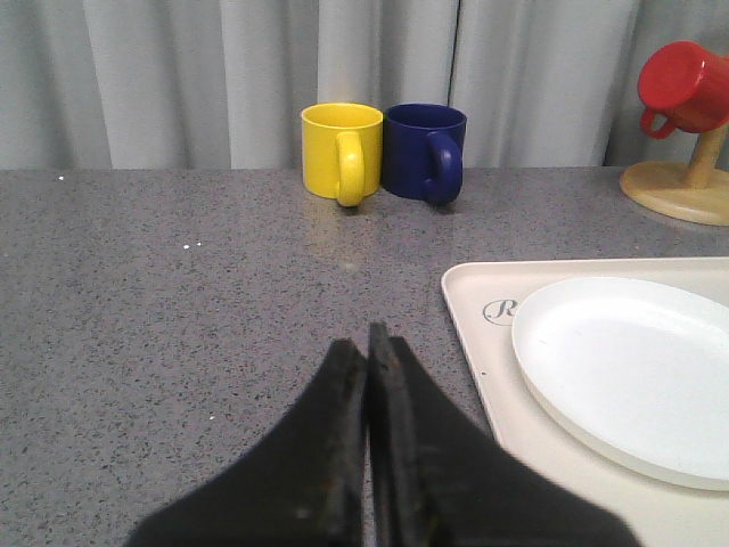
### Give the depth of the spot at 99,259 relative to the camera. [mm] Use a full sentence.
From the viewpoint of this photo, the spot at 99,259 is 486 mm away.

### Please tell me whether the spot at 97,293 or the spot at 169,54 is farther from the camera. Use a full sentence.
In this photo, of the spot at 97,293 and the spot at 169,54, the more distant one is the spot at 169,54.

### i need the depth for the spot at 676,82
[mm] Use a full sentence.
From where the picture was taken, the spot at 676,82 is about 516 mm away.

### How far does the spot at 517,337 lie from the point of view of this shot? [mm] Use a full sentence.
The distance between the lens and the spot at 517,337 is 387 mm.

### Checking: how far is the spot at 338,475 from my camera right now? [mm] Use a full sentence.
The spot at 338,475 lies at roughly 69 mm from the camera.

